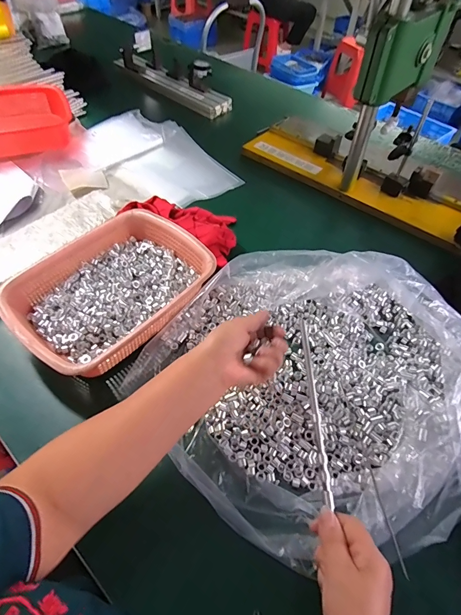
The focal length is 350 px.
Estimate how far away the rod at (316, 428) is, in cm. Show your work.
Endpoints: (300, 322), (331, 511)
True size ≈ 21.7 cm
Size in pixels = sqrt((331 - 300)^2 + (511 - 322)^2) = 192 px
Distance = focal length * true size / size in pixels = 350 * 21.7 / 192 = 39.6 cm
